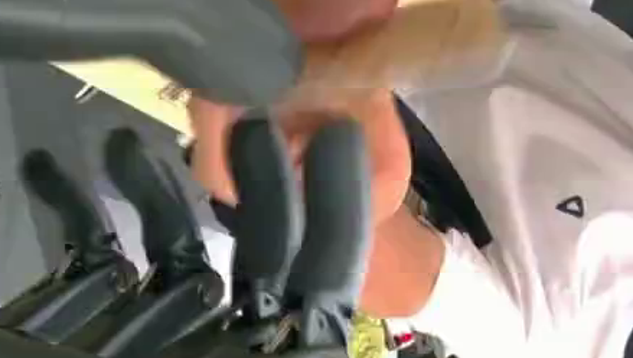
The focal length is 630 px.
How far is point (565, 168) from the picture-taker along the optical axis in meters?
0.647

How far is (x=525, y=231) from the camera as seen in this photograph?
2.047ft

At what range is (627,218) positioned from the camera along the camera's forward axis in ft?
2.027

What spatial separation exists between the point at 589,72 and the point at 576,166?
0.427 feet

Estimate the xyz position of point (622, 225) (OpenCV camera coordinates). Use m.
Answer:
(0.297, 0.046, 0.616)

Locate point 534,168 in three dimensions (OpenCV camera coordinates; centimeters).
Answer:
(22.2, -1.0, 65.1)

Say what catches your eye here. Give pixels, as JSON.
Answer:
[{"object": "tan card", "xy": [417, 36]}]

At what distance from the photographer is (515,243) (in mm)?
621

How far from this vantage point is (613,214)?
2.028 ft

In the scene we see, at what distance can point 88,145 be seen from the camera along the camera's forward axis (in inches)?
49.87

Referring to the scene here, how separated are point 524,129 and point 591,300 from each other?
189 mm

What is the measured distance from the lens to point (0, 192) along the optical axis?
45.58 inches

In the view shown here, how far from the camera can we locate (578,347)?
0.607 metres
